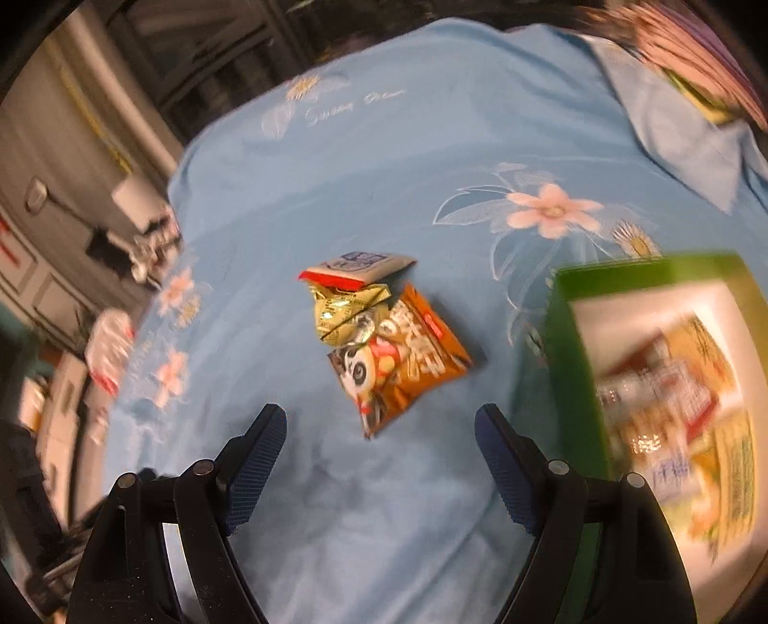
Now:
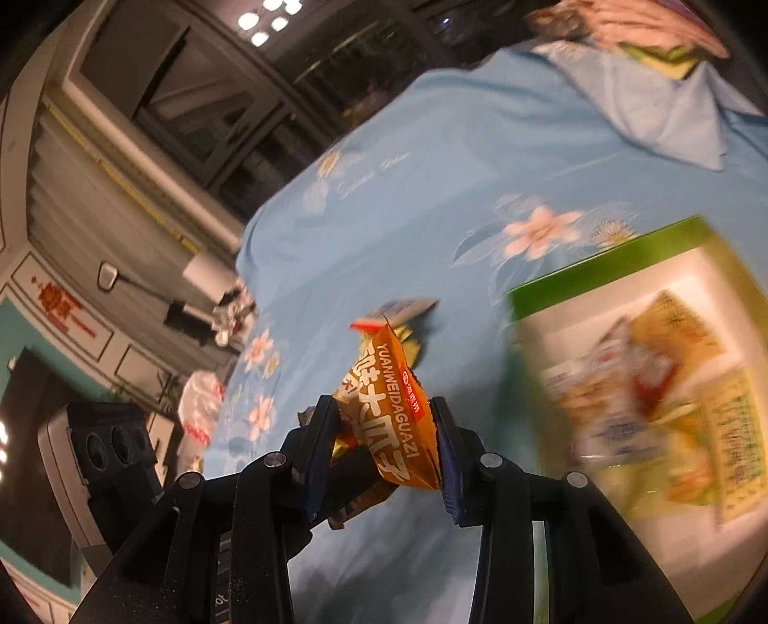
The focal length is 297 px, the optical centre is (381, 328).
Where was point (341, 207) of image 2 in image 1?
[305, 135]
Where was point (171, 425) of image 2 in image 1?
[83, 368]
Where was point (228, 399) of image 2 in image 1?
[137, 348]
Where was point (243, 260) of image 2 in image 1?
[177, 184]
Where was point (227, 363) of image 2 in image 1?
[145, 302]
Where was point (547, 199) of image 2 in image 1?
[558, 180]
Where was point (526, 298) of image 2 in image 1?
[572, 287]
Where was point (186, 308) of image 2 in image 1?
[109, 236]
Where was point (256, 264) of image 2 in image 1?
[191, 189]
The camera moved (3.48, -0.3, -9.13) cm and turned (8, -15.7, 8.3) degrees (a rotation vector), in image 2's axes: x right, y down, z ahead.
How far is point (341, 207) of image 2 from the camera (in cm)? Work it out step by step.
Same point in image 1: (305, 135)
Lens distortion: too large to triangulate
Estimated depth ≈ 58.2 cm
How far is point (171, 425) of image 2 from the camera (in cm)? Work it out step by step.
Same point in image 1: (83, 368)
Lens distortion: too large to triangulate
Estimated depth ≈ 171.6 cm
